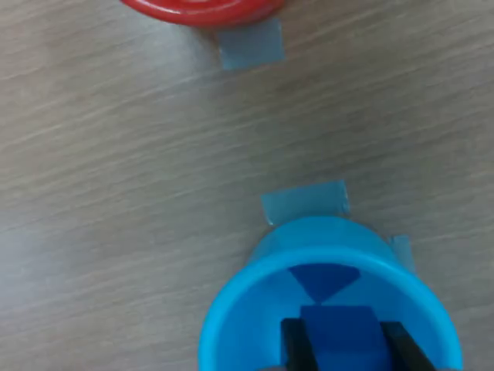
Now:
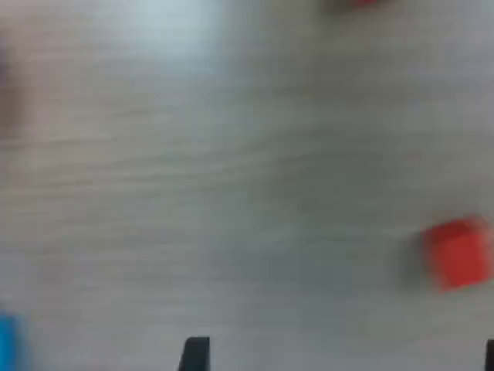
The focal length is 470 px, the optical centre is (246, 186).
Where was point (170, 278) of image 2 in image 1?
out of view
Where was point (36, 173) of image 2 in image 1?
[394, 52]
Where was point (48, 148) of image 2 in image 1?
[407, 14]
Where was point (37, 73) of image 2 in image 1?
out of view
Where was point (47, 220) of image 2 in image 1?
[413, 111]
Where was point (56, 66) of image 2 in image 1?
out of view
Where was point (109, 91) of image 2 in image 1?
out of view
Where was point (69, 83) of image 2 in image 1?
out of view
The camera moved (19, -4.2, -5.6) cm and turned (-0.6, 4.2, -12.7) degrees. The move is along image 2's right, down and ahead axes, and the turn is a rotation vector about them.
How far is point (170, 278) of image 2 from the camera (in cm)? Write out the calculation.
Same point in image 1: out of view, so can't triangulate
Depth by eye ≈ 28.7 cm
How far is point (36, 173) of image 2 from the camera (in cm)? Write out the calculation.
Same point in image 1: (394, 52)
Lens distortion: small
Without the rotation = (394, 52) rotated by (0.6, -4.2, 12.7) degrees = (383, 81)
Parallax in x = 383 − 36 = 347 px
Pixels from centre = 383 − 246 = 137 px
Depth = (focal length × move right − pixels from centre × move ahead) / parallax = (470 × 19 − 137 × (-5.6)) / 347 = (8930 − (-767.2)) / 347 = 9697.2 / 347 = 27.9 cm
